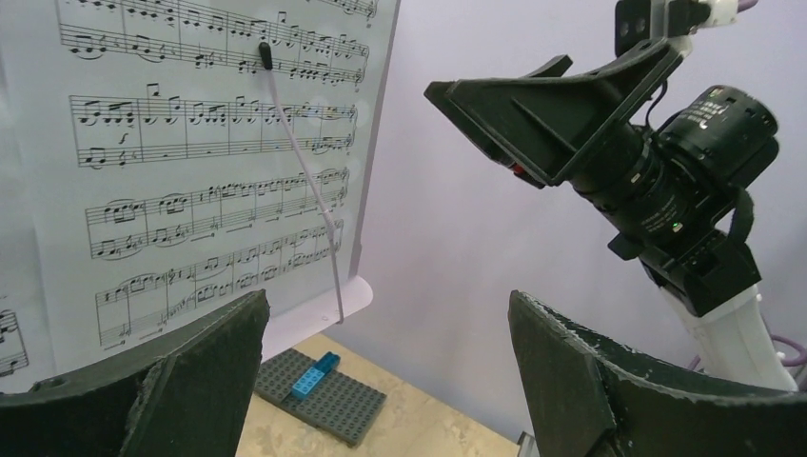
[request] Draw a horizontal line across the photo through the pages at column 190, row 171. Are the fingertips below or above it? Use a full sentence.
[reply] In the photo, the fingertips are below the pages at column 190, row 171.
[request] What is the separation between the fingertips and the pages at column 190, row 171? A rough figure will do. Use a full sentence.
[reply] From the fingertips, the distance to the pages at column 190, row 171 comes to 13 centimetres.
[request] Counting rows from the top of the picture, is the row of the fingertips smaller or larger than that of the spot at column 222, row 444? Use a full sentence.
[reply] The row number is smaller for the fingertips.
